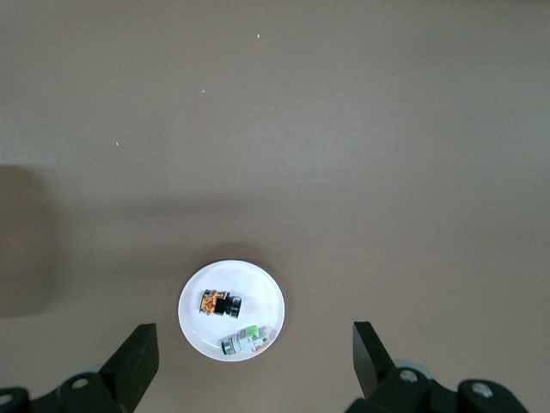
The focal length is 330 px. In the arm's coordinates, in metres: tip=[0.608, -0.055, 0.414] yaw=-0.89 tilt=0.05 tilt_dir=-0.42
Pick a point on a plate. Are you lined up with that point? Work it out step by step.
Plate: pixel (258, 288)
Where the gripper would land: (257, 220)
Error right in the image ≈ -0.002 m
Error up in the image ≈ -0.121 m
Image right, in the arm's axes = (cos(yaw), sin(yaw)) = (cos(-0.89), sin(-0.89)) = (0.629, -0.777)
Image up, in the arm's axes = (-sin(yaw), cos(yaw)) = (0.777, 0.629)
Move = error right × image right + error up × image up = -0.002 × (0.629, -0.777) + (-0.121) × (0.777, 0.629) = (-0.095, -0.075) m
Goal = tip + move = (0.608, -0.055) + (-0.095, -0.075) = (0.513, -0.130) m
Distance to move = √((-0.095)² + (-0.075)²) = 0.121 m
Lined up (within 0.02 m)? 0.121 ≥ 0.02, so no
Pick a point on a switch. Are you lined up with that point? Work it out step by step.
Switch: pixel (221, 304)
Where the gripper would land: (257, 220)
Error right in the image ≈ -0.064 m
Error up in the image ≈ -0.138 m
Image right, in the arm's axes = (cos(yaw), sin(yaw)) = (cos(-0.89), sin(-0.89)) = (0.629, -0.777)
Image up, in the arm's axes = (-sin(yaw), cos(yaw)) = (0.777, 0.629)
Move = error right × image right + error up × image up = -0.064 × (0.629, -0.777) + (-0.138) × (0.777, 0.629) = (-0.147, -0.037) m
Goal = tip + move = (0.608, -0.055) + (-0.147, -0.037) = (0.461, -0.092) m
Distance to move = √((-0.147)² + (-0.037)²) = 0.152 m
Lined up (within 0.02 m)? 0.152 ≥ 0.02, so no
